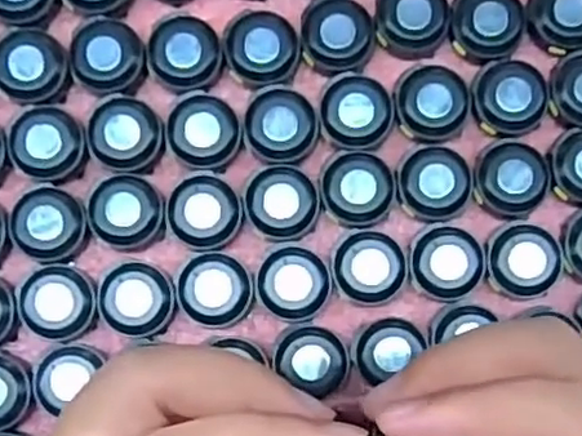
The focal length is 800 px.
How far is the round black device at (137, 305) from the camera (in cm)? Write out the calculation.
Edge pixels: (137, 262), (137, 338)
Physical size ≈ 3.0 cm
Apparent size = 338 - 262 = 76 px
Depth = focal length * physical size / apparent size = 800 * 3.0 / 76 = 31.6 cm
